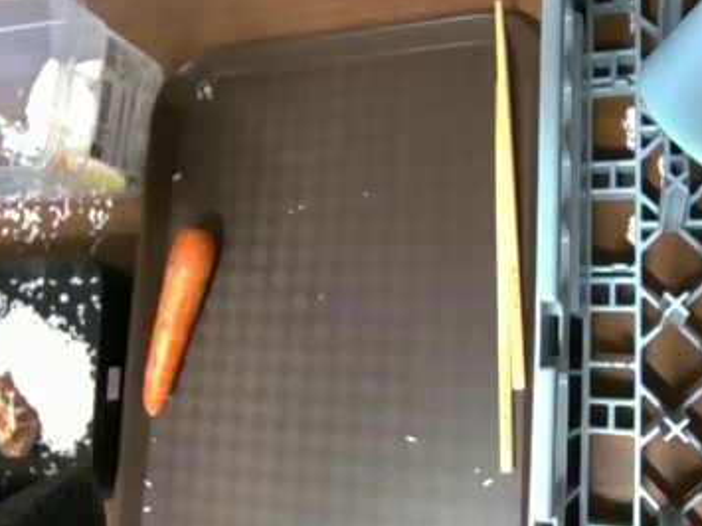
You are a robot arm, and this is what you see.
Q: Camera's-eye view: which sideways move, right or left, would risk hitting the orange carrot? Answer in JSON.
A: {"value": "left"}
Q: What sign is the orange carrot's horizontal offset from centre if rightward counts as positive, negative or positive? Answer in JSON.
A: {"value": "negative"}
